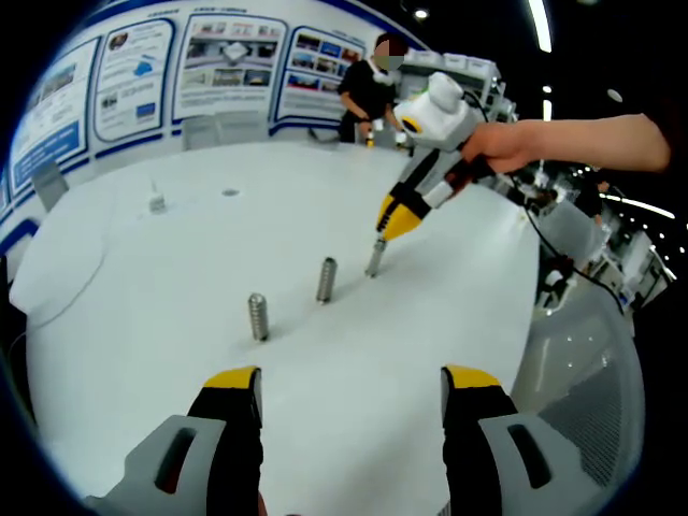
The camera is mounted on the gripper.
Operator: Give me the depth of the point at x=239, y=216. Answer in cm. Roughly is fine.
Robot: 37cm
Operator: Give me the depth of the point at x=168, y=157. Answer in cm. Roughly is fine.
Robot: 62cm
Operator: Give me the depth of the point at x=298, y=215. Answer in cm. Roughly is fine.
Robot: 41cm
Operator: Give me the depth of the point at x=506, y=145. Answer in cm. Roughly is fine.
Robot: 18cm
